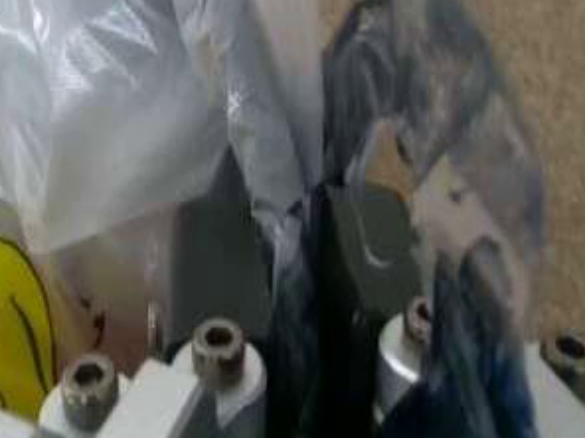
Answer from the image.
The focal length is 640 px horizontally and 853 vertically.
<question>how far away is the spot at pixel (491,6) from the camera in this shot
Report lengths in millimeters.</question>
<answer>393 millimeters</answer>
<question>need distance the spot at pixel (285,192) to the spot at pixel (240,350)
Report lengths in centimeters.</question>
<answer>2.8 centimeters</answer>
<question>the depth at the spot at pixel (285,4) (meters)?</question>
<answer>0.112 meters</answer>
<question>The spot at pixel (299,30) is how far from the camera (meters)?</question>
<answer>0.114 meters</answer>
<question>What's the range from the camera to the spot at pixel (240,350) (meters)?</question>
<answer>0.086 meters</answer>
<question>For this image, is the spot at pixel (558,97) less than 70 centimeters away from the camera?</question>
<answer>Yes</answer>
